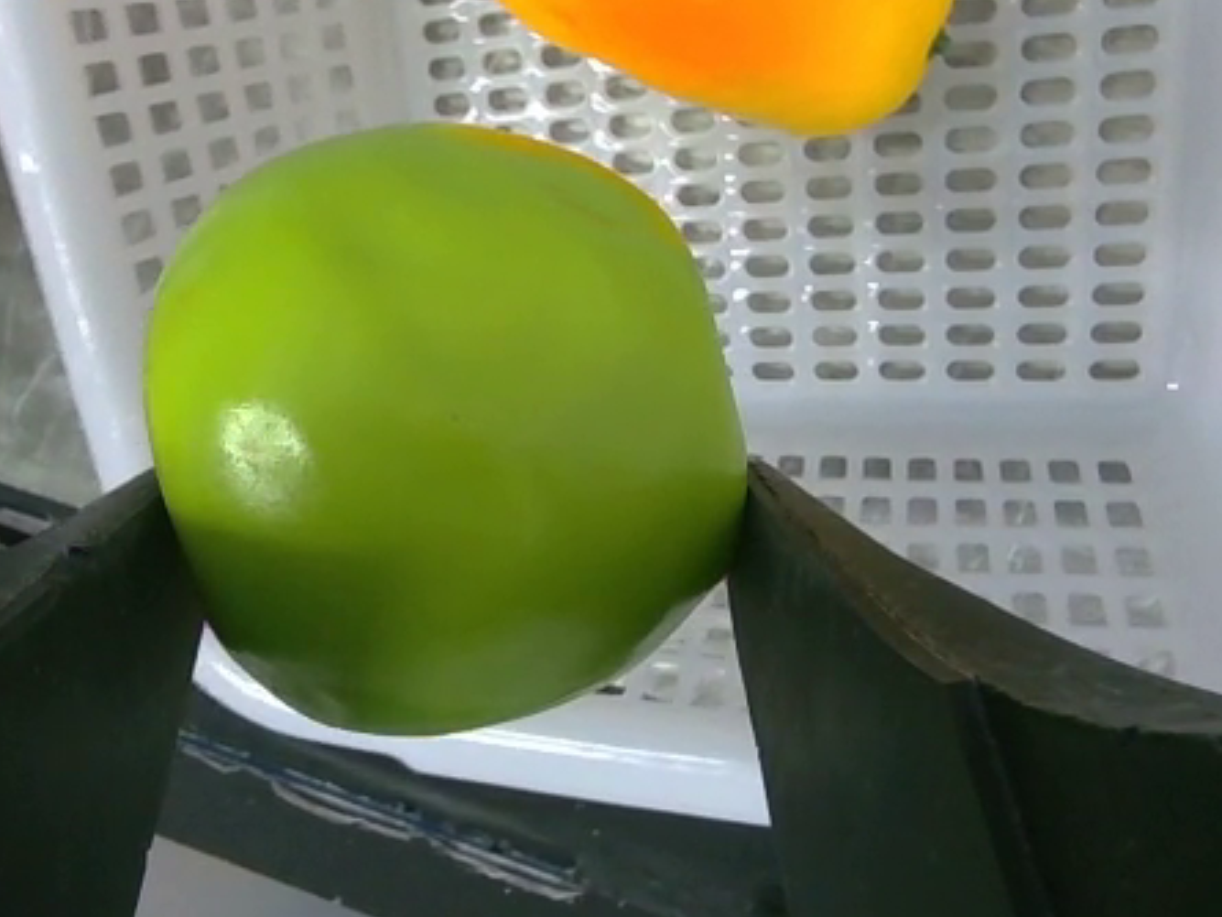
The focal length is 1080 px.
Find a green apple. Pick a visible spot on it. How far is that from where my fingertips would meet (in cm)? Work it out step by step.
Where the fingertips would meet: at (466, 483), depth ≈ 14.9 cm
Green apple: at (443, 424), depth ≈ 11.1 cm
Ahead = object depth - fingertip depth = 11.1 - 14.9 = -3.8 cm
Right of the fingertips ≈ -0.1 cm
Down from the fingertips ≈ -1.1 cm
Straight-line distance = √(ahead² + right² + down²) = √((-3.8)² + (-0.1)² + (-1.1)²) = 4.0 cm
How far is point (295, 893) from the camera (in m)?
0.42
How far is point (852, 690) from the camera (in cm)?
9.3
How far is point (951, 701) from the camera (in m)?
0.07
